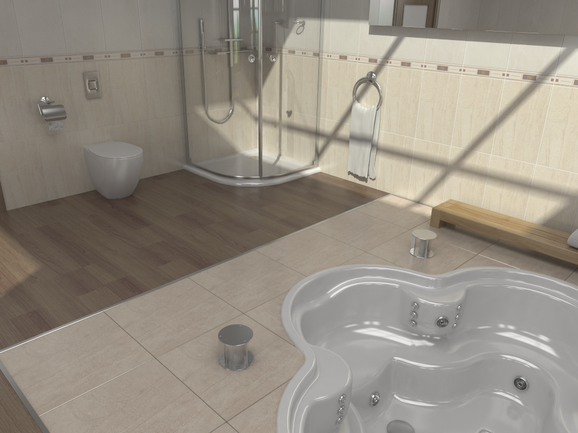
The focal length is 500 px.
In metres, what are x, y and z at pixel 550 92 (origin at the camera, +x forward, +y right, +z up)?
(3.08, 1.61, 0.76)

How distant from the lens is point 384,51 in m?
3.83

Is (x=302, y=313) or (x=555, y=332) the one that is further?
(x=555, y=332)

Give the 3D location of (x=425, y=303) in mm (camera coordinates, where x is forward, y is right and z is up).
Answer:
(2739, 746, -477)

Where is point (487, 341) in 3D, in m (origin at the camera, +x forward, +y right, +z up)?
(2.96, 1.17, -0.74)

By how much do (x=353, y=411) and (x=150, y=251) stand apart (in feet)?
5.03

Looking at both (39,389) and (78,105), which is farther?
(78,105)

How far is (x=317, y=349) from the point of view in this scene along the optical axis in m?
2.34

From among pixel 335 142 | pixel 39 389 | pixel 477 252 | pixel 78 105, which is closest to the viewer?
pixel 39 389

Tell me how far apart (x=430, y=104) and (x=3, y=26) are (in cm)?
299

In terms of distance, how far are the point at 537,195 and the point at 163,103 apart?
3.02 meters

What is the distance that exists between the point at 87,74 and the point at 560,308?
3.57m

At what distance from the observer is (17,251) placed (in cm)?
308

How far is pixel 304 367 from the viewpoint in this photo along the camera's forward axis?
2.11m

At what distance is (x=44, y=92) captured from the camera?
142 inches

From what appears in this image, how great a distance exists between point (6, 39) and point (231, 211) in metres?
1.90

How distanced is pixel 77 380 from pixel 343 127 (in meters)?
3.01

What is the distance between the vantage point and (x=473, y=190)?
11.9 ft

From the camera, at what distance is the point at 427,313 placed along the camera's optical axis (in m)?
2.75

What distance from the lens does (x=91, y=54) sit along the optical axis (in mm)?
3766

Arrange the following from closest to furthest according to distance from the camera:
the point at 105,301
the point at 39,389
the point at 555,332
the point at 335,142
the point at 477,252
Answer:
the point at 39,389 → the point at 105,301 → the point at 555,332 → the point at 477,252 → the point at 335,142

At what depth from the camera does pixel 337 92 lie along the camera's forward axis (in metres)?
4.27

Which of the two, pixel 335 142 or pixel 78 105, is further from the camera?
pixel 335 142
